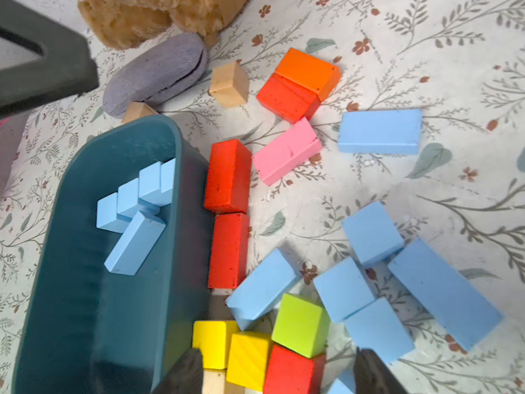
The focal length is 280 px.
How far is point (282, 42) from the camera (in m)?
0.309
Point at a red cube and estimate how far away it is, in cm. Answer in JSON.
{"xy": [294, 374], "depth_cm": 17.8}
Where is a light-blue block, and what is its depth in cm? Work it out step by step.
Position in the image: (439, 287)
Opposite edges: (427, 310), (461, 275)
Apparent size = sqrt((461 - 427)^2 + (310 - 275)^2) = 49 px
True size: about 2.8 cm
Distance from the camera = focal length * true size / apparent size = 280 * 2.8 / 49 = 16.0 cm
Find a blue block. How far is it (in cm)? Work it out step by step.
Position in the image: (381, 132)
Opposite edges: (339, 130), (420, 132)
Apparent size = sqrt((420 - 339)^2 + (132 - 130)^2) = 81 px
True size: about 6.0 cm
Distance from the camera = focal length * true size / apparent size = 280 * 6.0 / 81 = 20.7 cm
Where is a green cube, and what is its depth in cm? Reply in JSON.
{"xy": [302, 318], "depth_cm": 18.7}
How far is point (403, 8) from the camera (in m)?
0.258
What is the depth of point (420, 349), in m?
0.180
